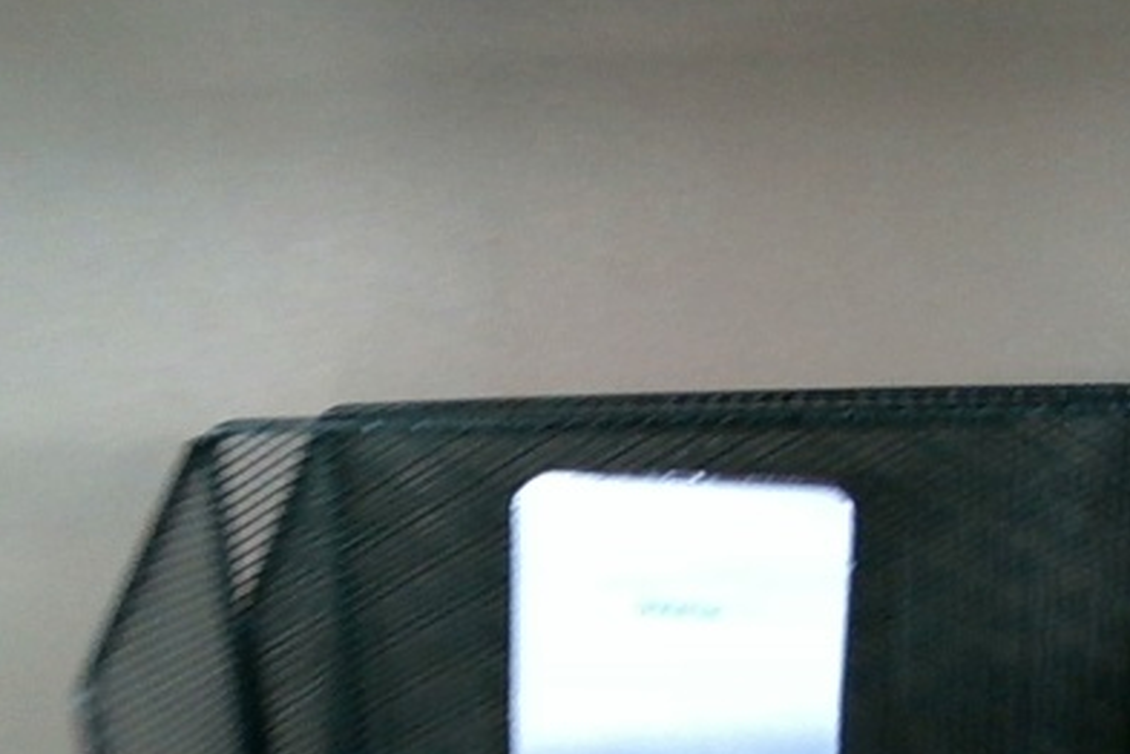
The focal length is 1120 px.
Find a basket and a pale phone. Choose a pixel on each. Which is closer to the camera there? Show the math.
Basket: pixel (1056, 712), depth ≈ 32.0 cm
Pale phone: pixel (682, 666), depth ≈ 25.0 cm
Compare the depths: 25.0 < 32.0
Closer to the camera: pale phone
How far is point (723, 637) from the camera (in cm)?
24.7
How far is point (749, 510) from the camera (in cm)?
24.2
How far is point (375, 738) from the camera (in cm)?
35.5
